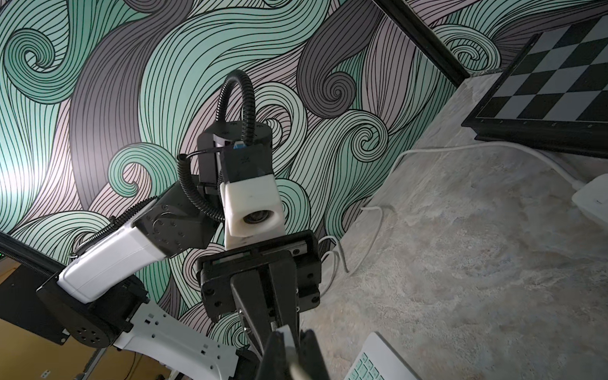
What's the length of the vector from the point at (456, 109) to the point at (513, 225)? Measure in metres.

0.339 metres

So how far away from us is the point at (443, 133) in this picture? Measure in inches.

24.0 inches

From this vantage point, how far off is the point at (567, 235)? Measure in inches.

12.1 inches

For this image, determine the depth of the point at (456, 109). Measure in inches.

24.3 inches

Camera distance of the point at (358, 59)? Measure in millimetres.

660 millimetres

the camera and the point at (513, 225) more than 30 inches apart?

No

